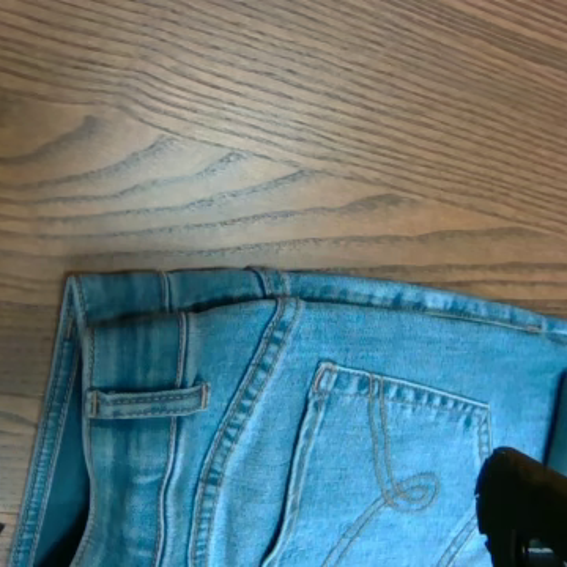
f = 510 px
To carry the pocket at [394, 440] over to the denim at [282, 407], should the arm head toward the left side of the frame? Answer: Yes
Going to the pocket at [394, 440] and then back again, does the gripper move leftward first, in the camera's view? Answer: No
